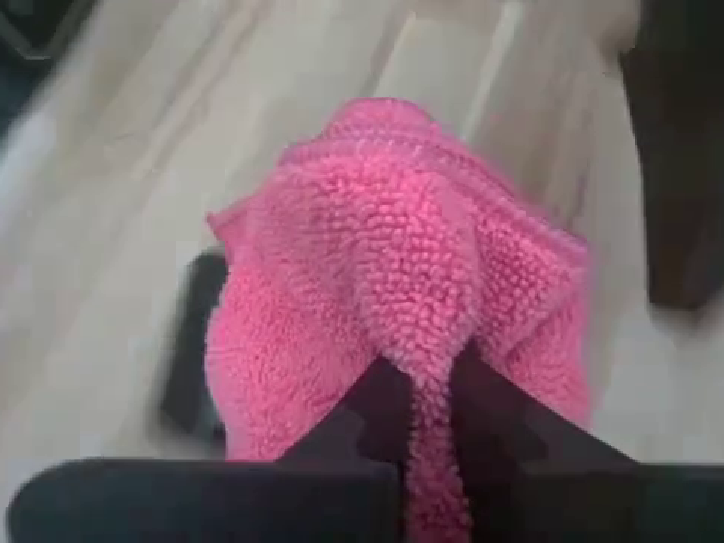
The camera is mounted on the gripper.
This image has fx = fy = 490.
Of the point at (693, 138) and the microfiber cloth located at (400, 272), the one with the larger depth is the point at (693, 138).
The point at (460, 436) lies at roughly 7.8 cm from the camera.
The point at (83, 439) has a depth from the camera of 19.1 cm.
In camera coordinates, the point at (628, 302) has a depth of 20.1 cm.
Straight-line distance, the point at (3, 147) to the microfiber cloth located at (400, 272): 22.5 cm.
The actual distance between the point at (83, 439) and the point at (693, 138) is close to 22.5 cm.
